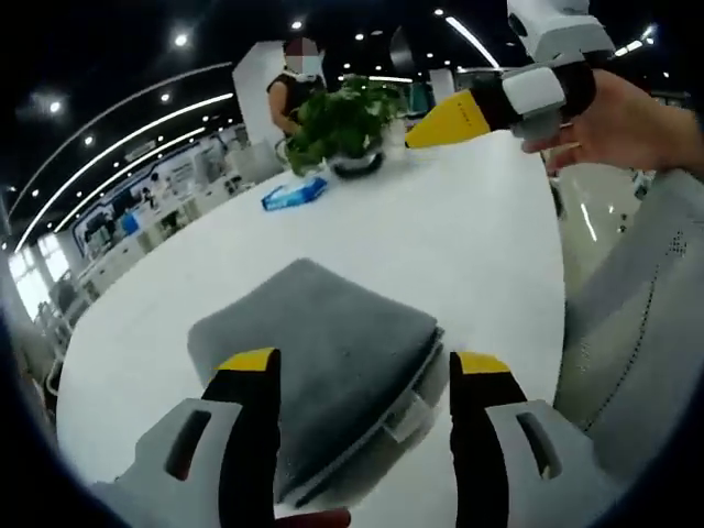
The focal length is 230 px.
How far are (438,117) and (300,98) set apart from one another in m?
1.611

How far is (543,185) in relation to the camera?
1.248 feet

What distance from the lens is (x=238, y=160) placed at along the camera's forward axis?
1.928 metres

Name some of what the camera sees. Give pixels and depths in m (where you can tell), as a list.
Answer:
- light chair (644, 330)
- white table (461, 237): 0.290 m
- grey folded towel (314, 358): 0.142 m

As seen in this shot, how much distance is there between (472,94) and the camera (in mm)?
90

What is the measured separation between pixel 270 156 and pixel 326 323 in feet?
7.921

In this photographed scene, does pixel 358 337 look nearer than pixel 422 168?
Yes

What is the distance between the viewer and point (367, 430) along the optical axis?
0.102 metres

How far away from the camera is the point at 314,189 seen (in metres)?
0.571

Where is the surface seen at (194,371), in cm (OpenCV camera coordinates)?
(-18.6, 12.8, 18.5)

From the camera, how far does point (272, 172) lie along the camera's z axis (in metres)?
2.155

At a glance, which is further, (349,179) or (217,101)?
(217,101)

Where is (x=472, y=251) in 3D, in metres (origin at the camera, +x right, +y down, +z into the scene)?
(0.134, -0.006, 0.260)

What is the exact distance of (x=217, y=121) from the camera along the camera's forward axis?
4317 mm

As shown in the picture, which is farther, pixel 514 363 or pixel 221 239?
pixel 221 239

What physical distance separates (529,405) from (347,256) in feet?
0.904

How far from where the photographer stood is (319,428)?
0.100 m

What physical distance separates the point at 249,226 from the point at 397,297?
458mm
